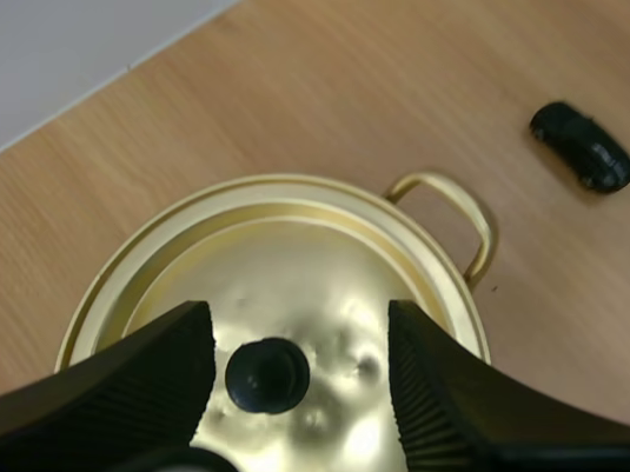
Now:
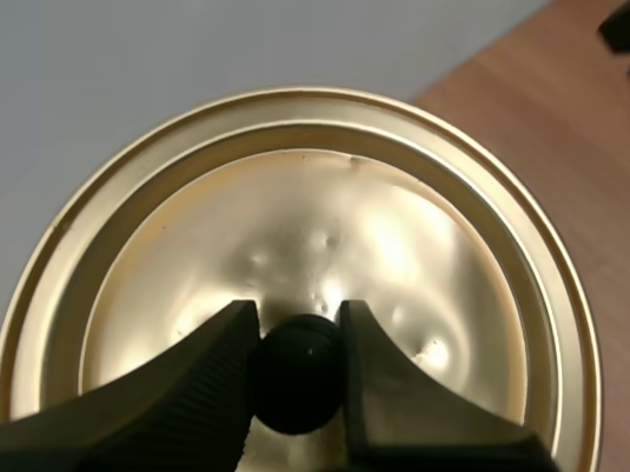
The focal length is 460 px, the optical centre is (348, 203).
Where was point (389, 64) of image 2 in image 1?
out of view
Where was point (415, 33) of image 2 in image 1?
out of view
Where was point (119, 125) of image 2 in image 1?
out of view
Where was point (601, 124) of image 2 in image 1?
out of view
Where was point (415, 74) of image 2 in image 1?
out of view
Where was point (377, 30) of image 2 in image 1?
out of view
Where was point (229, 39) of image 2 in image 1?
out of view
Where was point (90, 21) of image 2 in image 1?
out of view
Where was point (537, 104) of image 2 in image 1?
out of view
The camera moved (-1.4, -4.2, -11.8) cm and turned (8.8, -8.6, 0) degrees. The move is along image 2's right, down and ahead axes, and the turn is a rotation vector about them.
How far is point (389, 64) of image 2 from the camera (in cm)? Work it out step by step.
Match in image 1: out of view, so can't triangulate
Depth ≈ 44.0 cm
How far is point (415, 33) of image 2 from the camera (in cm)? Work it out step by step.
Match in image 1: out of view, so can't triangulate
Depth ≈ 43.0 cm
